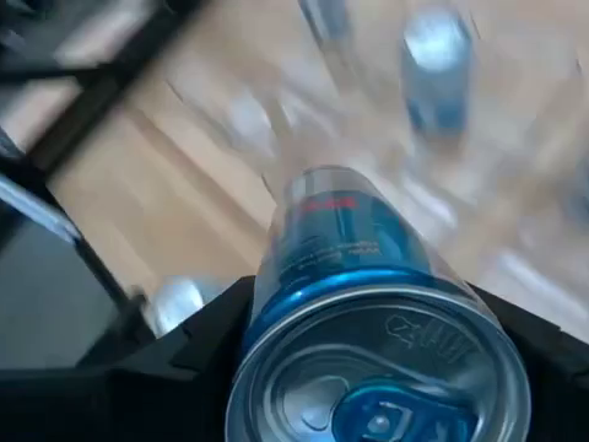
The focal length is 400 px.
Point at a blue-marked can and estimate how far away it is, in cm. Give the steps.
Position in the image: (436, 42)
Endpoints: (401, 73), (469, 73)
Size in the image = 469 - 401 = 68 px
True size ≈ 6.1 cm
Depth = focal length · true size / size in the image = 400 · 6.1 / 68 = 35.9 cm
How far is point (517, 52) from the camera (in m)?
0.439
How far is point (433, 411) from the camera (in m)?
0.071
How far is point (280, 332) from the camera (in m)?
0.066
